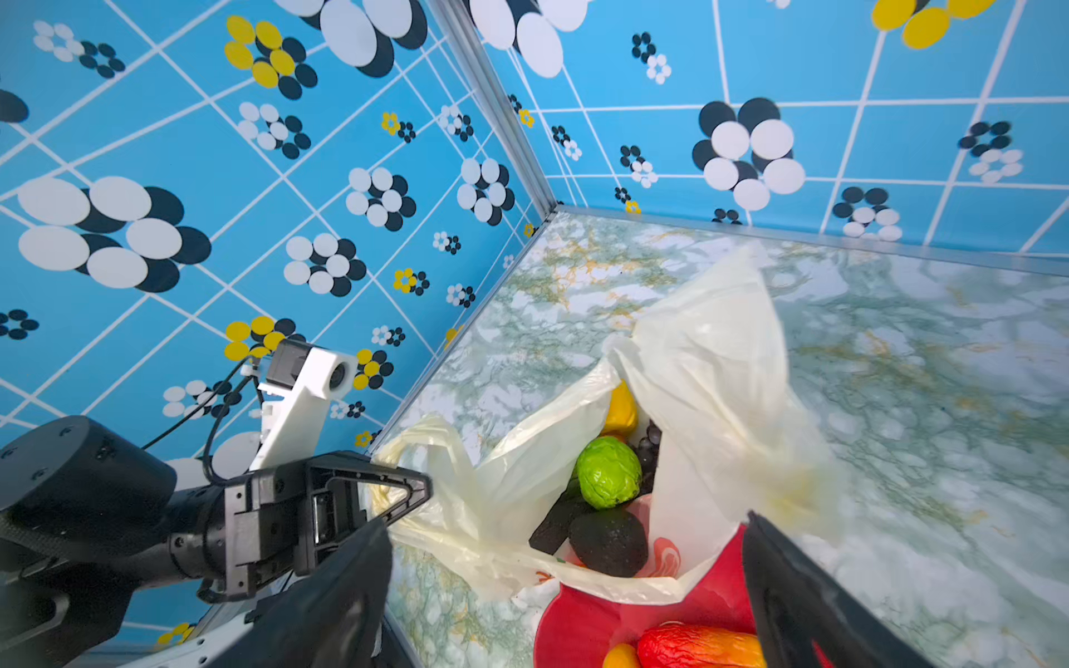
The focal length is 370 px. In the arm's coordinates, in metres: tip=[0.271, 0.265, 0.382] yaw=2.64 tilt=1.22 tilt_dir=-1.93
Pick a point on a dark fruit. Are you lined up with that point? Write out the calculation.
Dark fruit: pixel (607, 534)
Spot straight below the gripper: (703, 635)
Offset right in the picture ≈ -0.065 m
Offset up in the picture ≈ 0.071 m
Picture right, in the arm's axes = (cos(yaw), sin(yaw)) = (cos(2.64), sin(2.64)) = (-0.877, 0.481)
Picture up, in the arm's axes = (-sin(yaw), cos(yaw)) = (-0.481, -0.877)
Move = offset right * picture right + offset up * picture up = -0.065 * (-0.877, 0.481) + 0.071 * (-0.481, -0.877) = (0.023, -0.094) m
Goal = tip + move = (0.271, 0.265) + (0.023, -0.094) = (0.294, 0.171) m
Distance to move = sqrt(0.023^2 + (-0.094)^2) = 0.097 m
Lined up (within 0.02 m)? 0.097 >= 0.02, so no
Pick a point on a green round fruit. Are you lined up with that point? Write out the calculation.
Green round fruit: pixel (607, 467)
Spot straight below the gripper: (703, 635)
Offset right in the picture ≈ -0.059 m
Offset up in the picture ≈ 0.131 m
Picture right, in the arm's axes = (cos(yaw), sin(yaw)) = (cos(2.64), sin(2.64)) = (-0.877, 0.481)
Picture up, in the arm's axes = (-sin(yaw), cos(yaw)) = (-0.481, -0.877)
Move = offset right * picture right + offset up * picture up = -0.059 * (-0.877, 0.481) + 0.131 * (-0.481, -0.877) = (-0.011, -0.143) m
Goal = tip + move = (0.271, 0.265) + (-0.011, -0.143) = (0.260, 0.122) m
Distance to move = sqrt((-0.011)^2 + (-0.143)^2) = 0.143 m
Lined up (within 0.02 m)? 0.143 >= 0.02, so no
